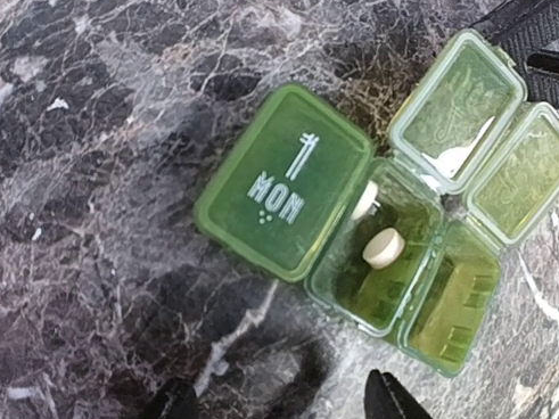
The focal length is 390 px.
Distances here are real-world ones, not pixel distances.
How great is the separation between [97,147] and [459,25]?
0.140m

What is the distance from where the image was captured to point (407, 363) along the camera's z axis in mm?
118

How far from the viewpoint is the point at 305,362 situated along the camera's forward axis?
108mm

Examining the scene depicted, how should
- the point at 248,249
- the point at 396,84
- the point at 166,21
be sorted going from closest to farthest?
the point at 248,249
the point at 166,21
the point at 396,84

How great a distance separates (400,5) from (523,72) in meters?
0.054

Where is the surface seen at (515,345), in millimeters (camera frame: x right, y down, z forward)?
(96, 57, 134)

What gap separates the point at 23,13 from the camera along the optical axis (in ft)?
0.291

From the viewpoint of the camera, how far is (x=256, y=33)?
0.359 feet

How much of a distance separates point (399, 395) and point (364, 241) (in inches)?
1.87

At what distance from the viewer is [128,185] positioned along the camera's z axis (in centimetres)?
9.7

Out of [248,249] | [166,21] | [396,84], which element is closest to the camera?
[248,249]

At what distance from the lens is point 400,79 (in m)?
0.123

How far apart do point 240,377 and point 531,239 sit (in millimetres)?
124

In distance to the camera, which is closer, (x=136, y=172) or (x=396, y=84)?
(x=136, y=172)

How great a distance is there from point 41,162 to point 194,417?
7.7 cm

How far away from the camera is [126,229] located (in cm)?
9.6

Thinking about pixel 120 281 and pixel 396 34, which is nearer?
pixel 120 281

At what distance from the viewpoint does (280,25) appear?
11.2cm

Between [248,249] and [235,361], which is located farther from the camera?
[235,361]

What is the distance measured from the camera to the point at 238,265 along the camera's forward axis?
0.342 ft

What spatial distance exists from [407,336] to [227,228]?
53 millimetres

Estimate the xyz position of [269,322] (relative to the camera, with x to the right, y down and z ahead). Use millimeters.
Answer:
(-3, 32, 106)

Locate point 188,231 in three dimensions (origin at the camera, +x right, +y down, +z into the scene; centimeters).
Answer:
(-2.4, 0.6, 10.1)
